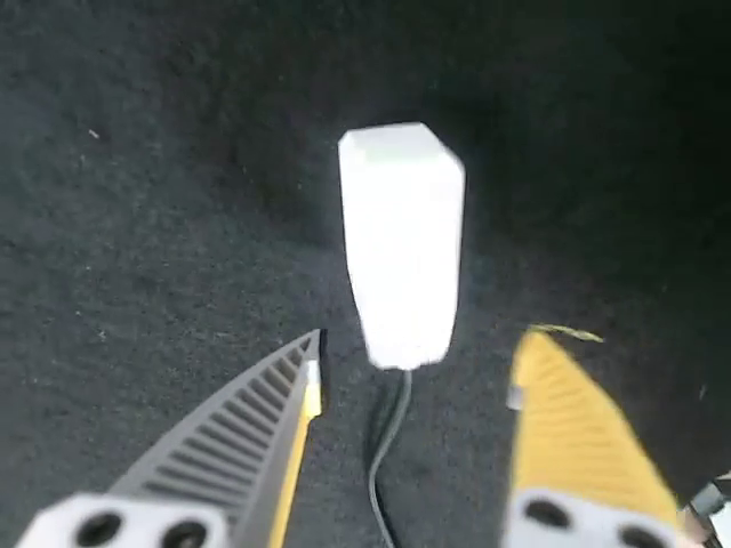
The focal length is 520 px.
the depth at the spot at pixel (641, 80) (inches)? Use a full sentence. Along the camera's viewing axis, the spot at pixel (641, 80) is 4.8in out.
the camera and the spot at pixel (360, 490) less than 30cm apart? yes
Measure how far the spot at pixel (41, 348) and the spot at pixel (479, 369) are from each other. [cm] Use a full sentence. The 3D distance between the spot at pixel (41, 348) and the spot at pixel (479, 369) comes to 13.2cm.
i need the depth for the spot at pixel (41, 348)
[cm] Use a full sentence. Along the camera's viewing axis, the spot at pixel (41, 348) is 15.5cm out.
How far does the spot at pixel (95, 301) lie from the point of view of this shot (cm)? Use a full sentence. Relative to the camera, the spot at pixel (95, 301) sits at a depth of 14.8cm.
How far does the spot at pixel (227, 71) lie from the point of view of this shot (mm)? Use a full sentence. Along the camera's viewing axis, the spot at pixel (227, 71) is 122mm out.
